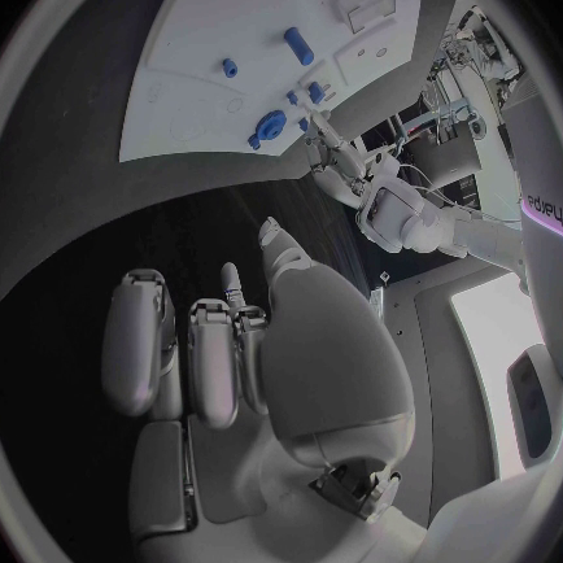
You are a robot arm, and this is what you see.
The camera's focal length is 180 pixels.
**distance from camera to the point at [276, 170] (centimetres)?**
54.8 centimetres or so.

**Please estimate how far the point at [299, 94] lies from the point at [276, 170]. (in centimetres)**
I get 31.9 centimetres.

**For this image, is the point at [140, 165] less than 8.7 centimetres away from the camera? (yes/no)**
No

